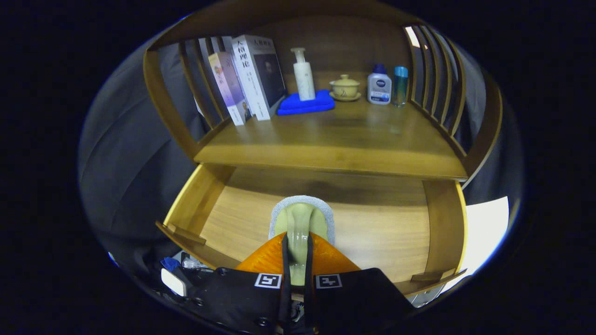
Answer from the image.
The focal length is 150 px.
Input: At what distance from the camera does the lidded tea bowl near (345, 87) appear in meters? Return JSON.
Output: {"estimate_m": 0.307}
Input: Distance of the folded blue cloth near (305, 106) relative to the white pump bottle near (303, 77) in meters? Return JSON.
Output: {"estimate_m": 0.093}
Input: Please give distance of the teal bottle near (400, 83) from the countertop near (335, 139). Use meters. Return JSON.
Output: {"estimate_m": 0.272}
Input: What's the depth to the point at (409, 234) in meters? Return JSON.
Output: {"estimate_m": 0.212}
Input: Looking at this photo, is the white pump bottle near (303, 77) or the wooden drawer near (382, 232) farther from where the picture was taken? Return JSON.
Output: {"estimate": "white pump bottle"}
Input: Camera-to-teal bottle near (400, 83) range in meters? Return JSON.
Output: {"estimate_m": 0.252}
Input: Estimate the camera's range to the folded blue cloth near (305, 106). Use meters. Return JSON.
Output: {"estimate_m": 0.322}
Input: Order the point at (358, 173) and the point at (348, 224) by distance to the camera: which is closest? Return JSON.
Output: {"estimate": "point at (358, 173)"}
